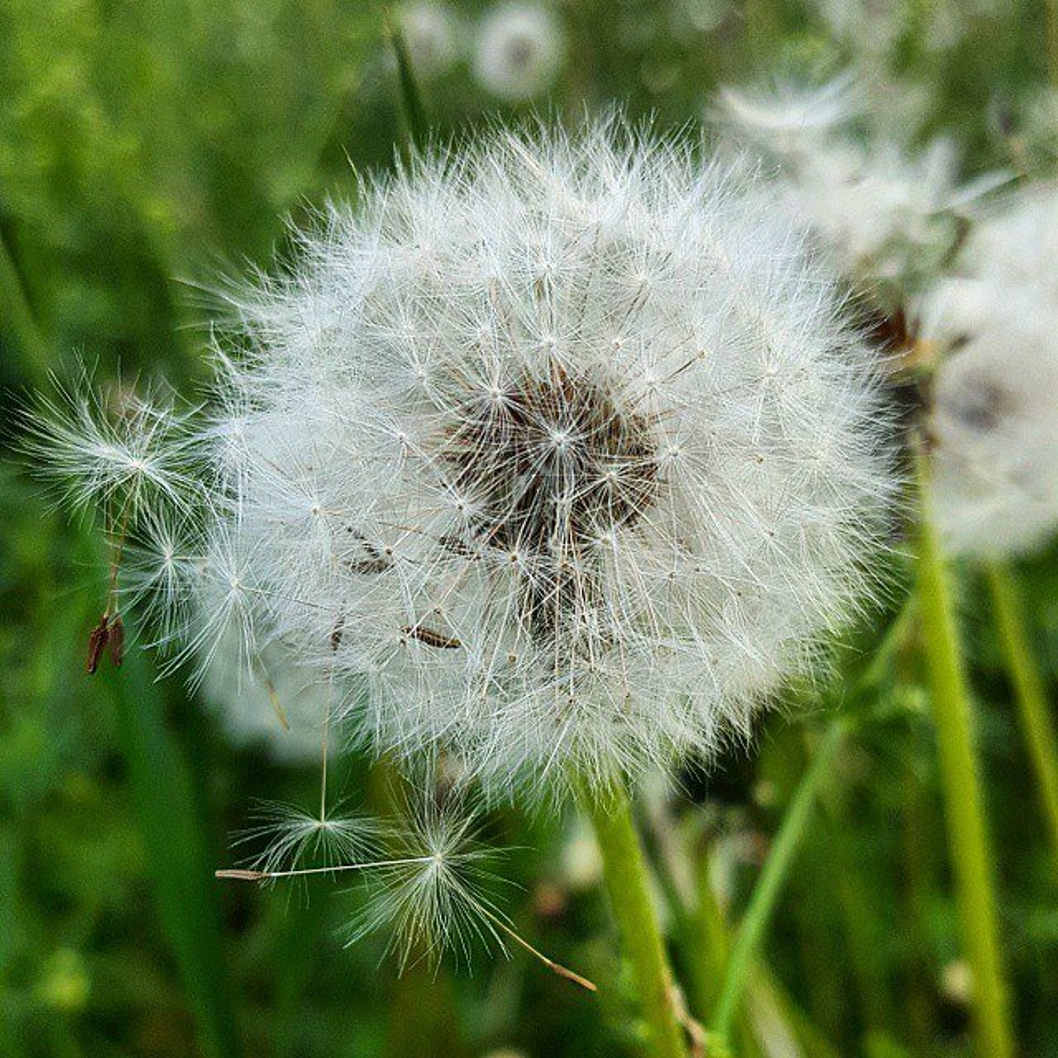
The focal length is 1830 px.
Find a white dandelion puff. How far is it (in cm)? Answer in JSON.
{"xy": [536, 465], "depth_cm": 12.3}
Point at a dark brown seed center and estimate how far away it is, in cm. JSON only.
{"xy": [554, 481], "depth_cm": 12.3}
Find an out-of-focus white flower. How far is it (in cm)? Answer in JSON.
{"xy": [858, 184], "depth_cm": 15.5}
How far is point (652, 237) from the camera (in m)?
0.128
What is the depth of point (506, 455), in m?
0.125
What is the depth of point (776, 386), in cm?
12.5
